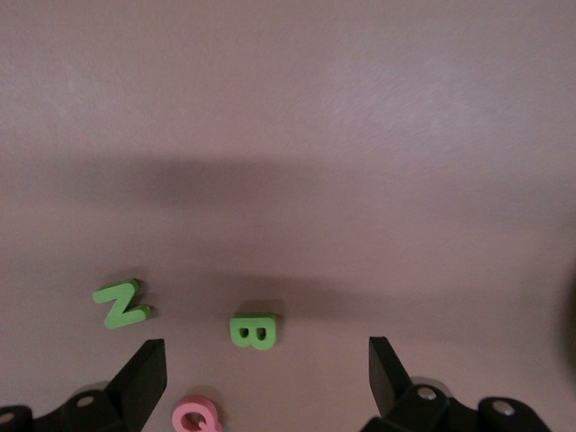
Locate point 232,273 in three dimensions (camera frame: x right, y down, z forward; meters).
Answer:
(-0.039, 0.037, 0.235)

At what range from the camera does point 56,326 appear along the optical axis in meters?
0.25

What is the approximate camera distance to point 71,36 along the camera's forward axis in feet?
0.68

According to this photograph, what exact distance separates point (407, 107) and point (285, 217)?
0.328 ft

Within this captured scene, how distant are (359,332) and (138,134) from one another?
0.20 m

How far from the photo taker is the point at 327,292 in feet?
0.77

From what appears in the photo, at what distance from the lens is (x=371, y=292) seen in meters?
0.23

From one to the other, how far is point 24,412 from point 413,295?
20.7cm

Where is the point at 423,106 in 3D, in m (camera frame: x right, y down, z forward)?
(0.080, -0.067, 0.208)

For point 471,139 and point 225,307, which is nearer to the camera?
point 471,139

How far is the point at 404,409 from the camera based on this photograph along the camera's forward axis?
0.10 m

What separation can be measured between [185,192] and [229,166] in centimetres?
3.3

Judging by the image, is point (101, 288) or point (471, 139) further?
point (101, 288)

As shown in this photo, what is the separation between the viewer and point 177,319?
0.797 feet

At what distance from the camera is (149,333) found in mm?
246

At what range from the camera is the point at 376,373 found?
0.13 m

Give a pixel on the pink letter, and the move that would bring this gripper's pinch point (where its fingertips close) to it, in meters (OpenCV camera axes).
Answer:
[195, 418], offset (-0.059, 0.090, 0.092)

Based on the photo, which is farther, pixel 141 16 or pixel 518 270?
pixel 518 270
